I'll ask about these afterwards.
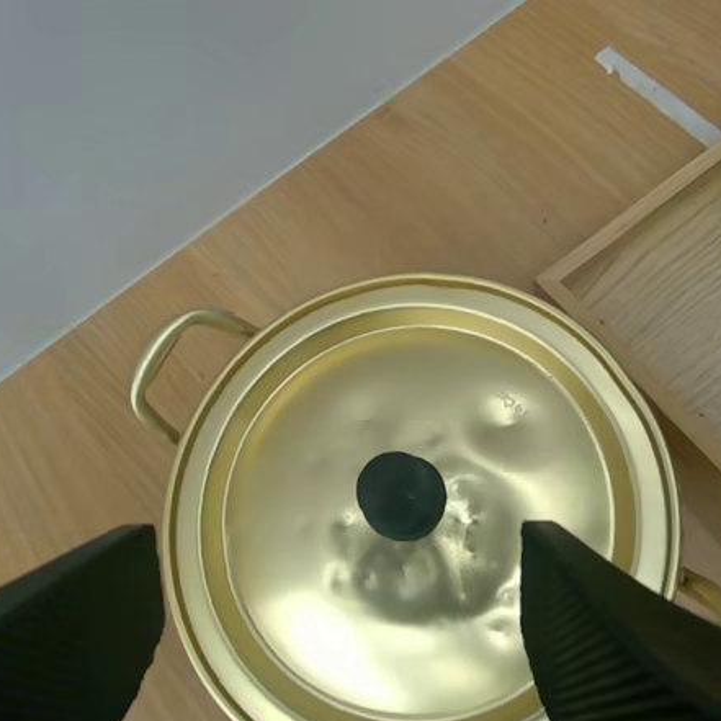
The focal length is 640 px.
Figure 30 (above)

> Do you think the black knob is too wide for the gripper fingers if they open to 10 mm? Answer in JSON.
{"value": true}
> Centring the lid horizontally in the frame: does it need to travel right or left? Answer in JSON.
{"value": "left"}
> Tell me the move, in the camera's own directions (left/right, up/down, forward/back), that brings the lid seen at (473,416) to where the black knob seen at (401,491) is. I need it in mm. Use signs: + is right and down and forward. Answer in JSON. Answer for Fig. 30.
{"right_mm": -25, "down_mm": 20, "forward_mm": -34}
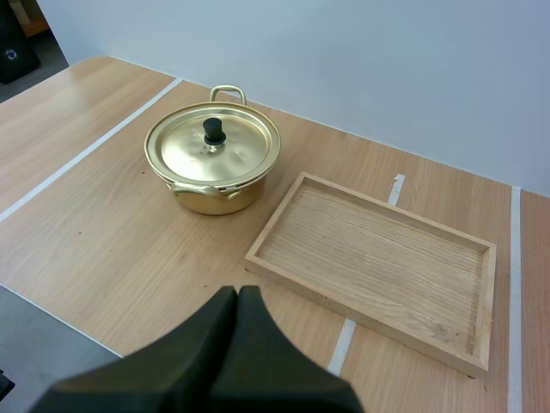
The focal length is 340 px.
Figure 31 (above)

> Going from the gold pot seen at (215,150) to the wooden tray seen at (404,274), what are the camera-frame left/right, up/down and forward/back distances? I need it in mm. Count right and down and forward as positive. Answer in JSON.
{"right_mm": 224, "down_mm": 149, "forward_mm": -23}
